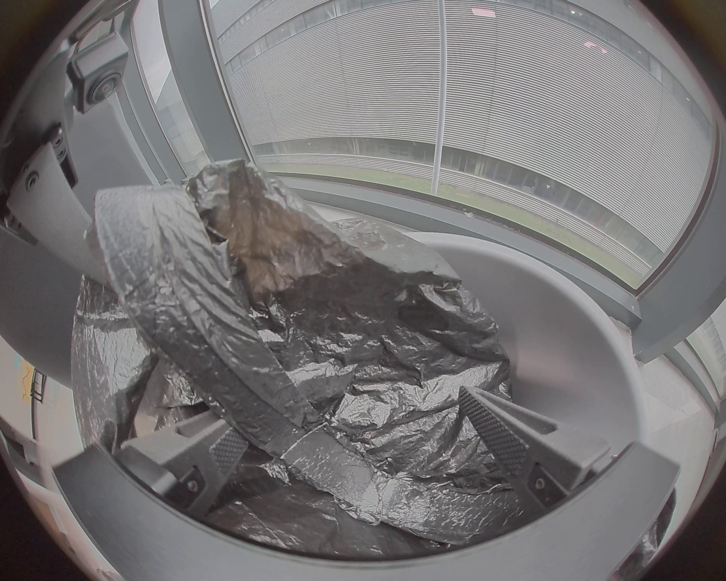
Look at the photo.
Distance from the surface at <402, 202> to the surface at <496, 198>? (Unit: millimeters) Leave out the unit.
219
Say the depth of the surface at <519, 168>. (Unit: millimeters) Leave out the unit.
281
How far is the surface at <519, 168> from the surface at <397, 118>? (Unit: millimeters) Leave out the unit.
276
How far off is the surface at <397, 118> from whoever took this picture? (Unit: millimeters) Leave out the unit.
339
